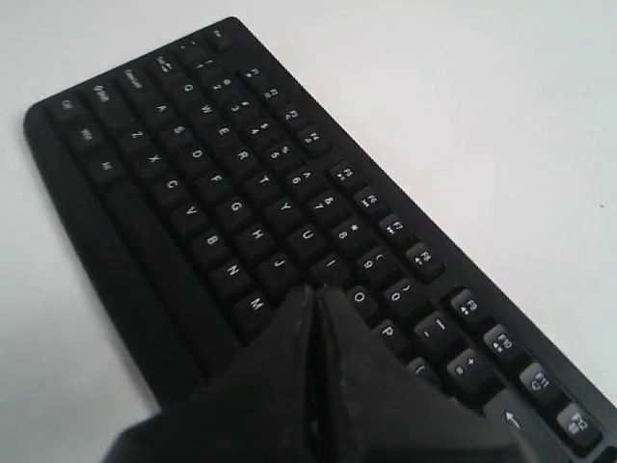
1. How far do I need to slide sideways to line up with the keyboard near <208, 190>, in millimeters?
48 to the left
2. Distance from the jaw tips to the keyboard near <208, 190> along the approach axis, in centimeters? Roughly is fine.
12
